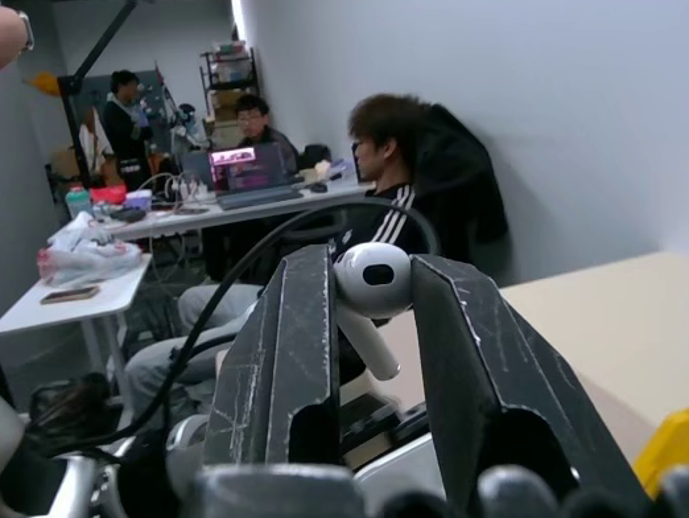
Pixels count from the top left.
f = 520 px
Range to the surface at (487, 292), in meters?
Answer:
Approximately 0.078 meters.
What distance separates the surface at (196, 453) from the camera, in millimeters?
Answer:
About 307 millimeters.
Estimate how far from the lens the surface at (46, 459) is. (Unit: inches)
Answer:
12.6 inches.
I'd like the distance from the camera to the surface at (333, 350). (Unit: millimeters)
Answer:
Maybe 67 millimeters.
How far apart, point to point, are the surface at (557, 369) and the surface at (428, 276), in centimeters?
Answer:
Close to 2.7 centimeters.
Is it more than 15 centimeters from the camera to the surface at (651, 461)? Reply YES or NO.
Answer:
YES
